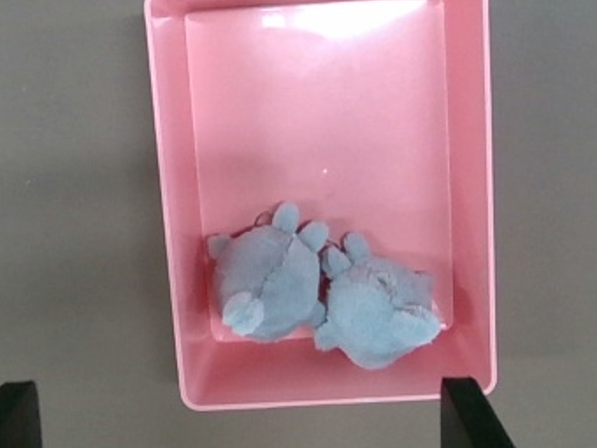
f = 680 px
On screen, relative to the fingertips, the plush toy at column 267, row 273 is higher.
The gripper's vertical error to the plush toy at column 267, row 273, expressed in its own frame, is 86 millimeters down.
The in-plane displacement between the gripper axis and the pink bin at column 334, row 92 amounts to 57 millimeters right and 54 millimeters up.
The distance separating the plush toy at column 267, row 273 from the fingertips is 378 millimeters.
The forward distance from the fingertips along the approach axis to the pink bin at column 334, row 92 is 427 millimeters.
